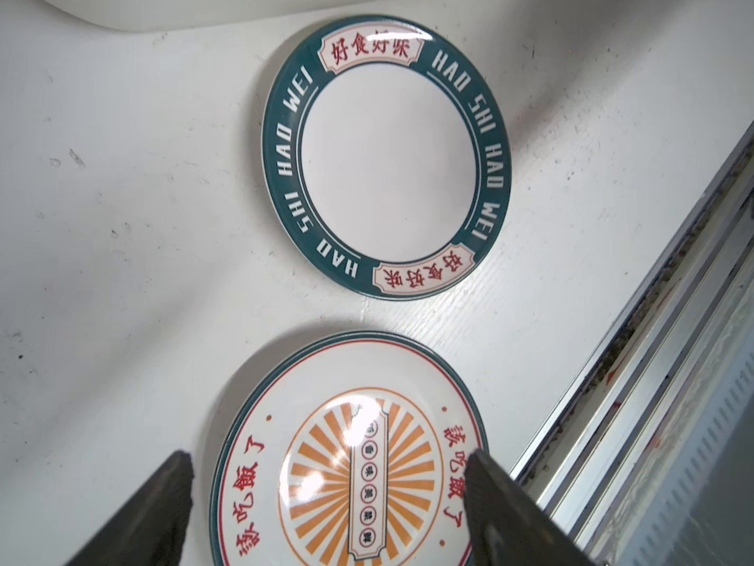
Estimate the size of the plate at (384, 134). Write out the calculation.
True span ≈ 17.7 cm
Edges: (386, 17), (386, 298)
Span in pixels = 298 − 17 = 281 px
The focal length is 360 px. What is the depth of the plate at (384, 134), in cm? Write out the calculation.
Distance from the camera = focal length × true span ÷ span in pixels = 360 × 17.7 ÷ 281 = 22.7 cm
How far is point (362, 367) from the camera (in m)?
0.230
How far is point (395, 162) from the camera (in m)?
0.250
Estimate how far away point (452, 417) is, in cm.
24.3
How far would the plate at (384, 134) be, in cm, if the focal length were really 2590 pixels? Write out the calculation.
Distance from the camera = focal length × true span ÷ span in pixels = 2590 × 17.7 ÷ 281 = 163.1 cm
